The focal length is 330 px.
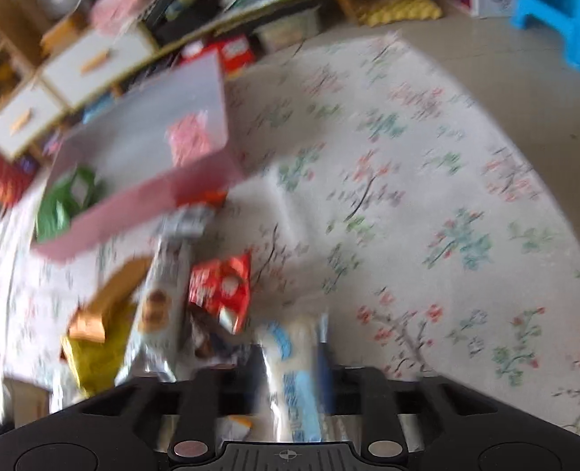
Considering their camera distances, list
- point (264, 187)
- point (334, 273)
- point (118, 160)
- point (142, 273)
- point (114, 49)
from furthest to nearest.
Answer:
point (114, 49) > point (118, 160) > point (264, 187) > point (142, 273) > point (334, 273)

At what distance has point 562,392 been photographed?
0.127 meters

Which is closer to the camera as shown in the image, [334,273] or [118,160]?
[334,273]

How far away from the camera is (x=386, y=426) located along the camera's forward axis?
0.197 ft

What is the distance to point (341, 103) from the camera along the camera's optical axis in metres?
0.292

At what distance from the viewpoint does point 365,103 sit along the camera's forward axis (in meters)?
0.284

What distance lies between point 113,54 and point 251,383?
1071 millimetres

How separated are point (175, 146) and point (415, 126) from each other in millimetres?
212

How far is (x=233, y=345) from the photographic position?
7.70 inches

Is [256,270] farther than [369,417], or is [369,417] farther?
[256,270]

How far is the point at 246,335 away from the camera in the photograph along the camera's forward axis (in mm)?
204

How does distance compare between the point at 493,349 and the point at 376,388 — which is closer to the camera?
the point at 376,388

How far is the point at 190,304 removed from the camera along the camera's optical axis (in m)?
0.196

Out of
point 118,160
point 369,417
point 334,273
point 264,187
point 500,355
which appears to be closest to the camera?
point 369,417

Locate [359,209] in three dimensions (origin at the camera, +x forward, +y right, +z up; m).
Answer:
(0.229, 0.048, 0.019)

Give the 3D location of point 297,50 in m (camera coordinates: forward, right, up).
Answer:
(0.931, 0.024, 0.587)

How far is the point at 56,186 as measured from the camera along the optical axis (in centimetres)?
28.4

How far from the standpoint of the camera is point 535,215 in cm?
18.1

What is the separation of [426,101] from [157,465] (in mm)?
310

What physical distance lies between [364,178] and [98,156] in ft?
1.104

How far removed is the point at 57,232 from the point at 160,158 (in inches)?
5.22

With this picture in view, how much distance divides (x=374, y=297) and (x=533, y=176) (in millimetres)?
154

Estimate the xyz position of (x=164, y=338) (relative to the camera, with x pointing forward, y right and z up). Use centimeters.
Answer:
(17.8, -7.4, -5.9)
